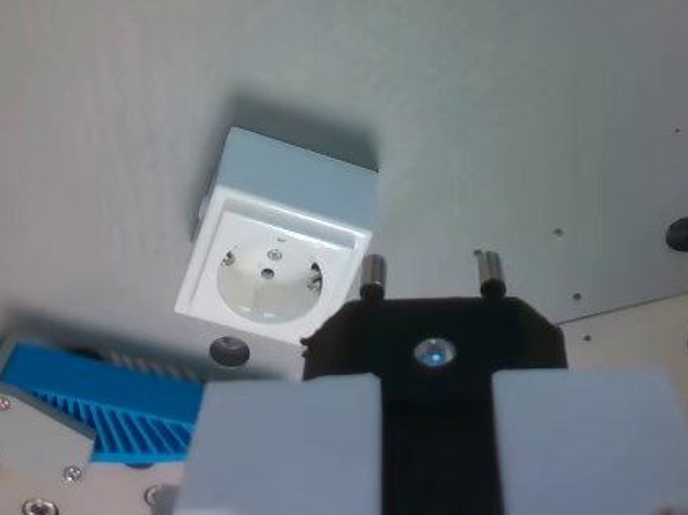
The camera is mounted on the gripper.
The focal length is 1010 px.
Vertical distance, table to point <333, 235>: 4.6 centimetres
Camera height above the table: 35.1 centimetres
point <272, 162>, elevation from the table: 1.8 centimetres
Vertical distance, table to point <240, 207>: 4.6 centimetres
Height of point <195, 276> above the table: 4.4 centimetres
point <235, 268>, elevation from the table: 3.8 centimetres
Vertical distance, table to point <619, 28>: 0.0 centimetres
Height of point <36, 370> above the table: 2.3 centimetres
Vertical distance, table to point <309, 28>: 0.0 centimetres
